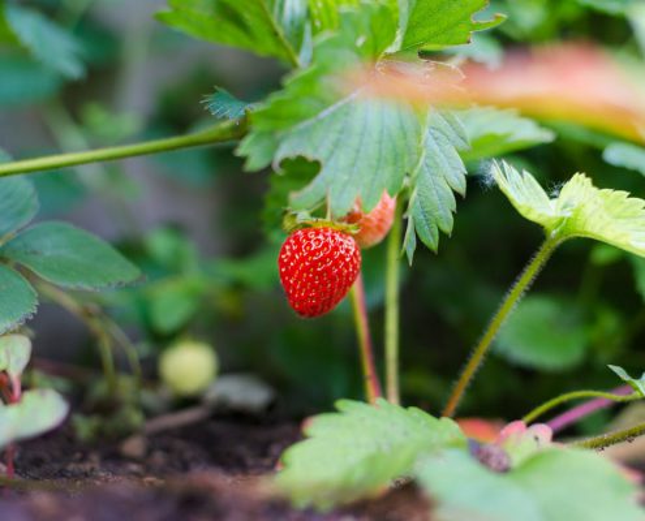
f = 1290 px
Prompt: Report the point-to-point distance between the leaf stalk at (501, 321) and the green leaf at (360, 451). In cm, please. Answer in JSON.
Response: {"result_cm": 8.4}

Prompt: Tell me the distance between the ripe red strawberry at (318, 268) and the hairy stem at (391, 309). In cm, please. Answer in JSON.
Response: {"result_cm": 9.0}

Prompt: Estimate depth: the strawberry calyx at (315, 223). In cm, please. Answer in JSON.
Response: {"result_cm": 38.3}

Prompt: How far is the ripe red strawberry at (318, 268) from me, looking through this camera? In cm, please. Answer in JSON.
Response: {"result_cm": 37.2}

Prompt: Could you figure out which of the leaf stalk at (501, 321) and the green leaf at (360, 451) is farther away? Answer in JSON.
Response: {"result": "leaf stalk"}

